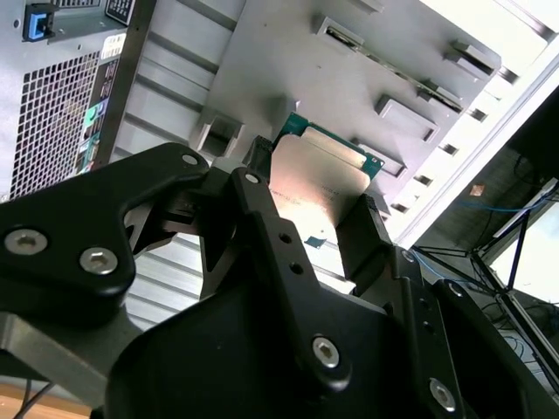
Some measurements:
<question>Say whether point (409,172) is located less than 200 mm from the camera that shot this. (yes/no)</question>
<answer>no</answer>
<question>Report the depth value at point (537,346). Report lengths in millimeters. A rough figure will do. Tell me briefly.</question>
<answer>From the lens, point (537,346) is about 1009 mm away.</answer>
<question>From the camera, how far is point (106,162) in millimeters? A rough figure will do. Answer in a sentence.</question>
<answer>Seen from the camera, point (106,162) lies at a depth of 336 mm.</answer>
<question>Guess how far point (519,24) is from the lens. Report lengths in millimeters. A rough figure will do. Tell me briefly.</question>
<answer>Judging by eye, point (519,24) is 286 mm from the camera.</answer>
<question>Point (529,205): more than 800 mm from the lens or not? (yes/no)</question>
<answer>yes</answer>
<question>how far away is point (529,205) from point (341,295)
Report lengths in millimeters. A rough figure will do. Answer in a sentence.</question>
<answer>The direct distance between point (341,295) and point (529,205) works out to 1233 mm.</answer>
<question>If I drew a straight line from point (106,162) to point (409,172), how long would it be in millimeters? A rough figure will do. Tell me briefly.</question>
<answer>The distance of point (106,162) from point (409,172) is about 302 mm.</answer>
